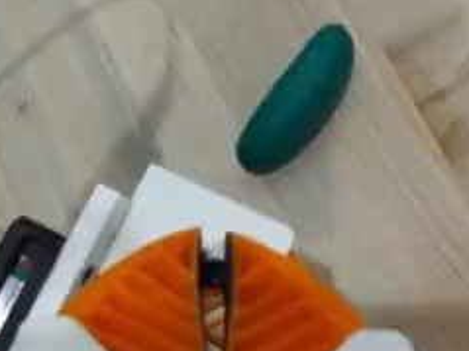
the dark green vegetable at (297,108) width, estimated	3.3cm
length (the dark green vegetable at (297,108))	8.9cm
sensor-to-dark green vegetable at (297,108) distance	37.0cm
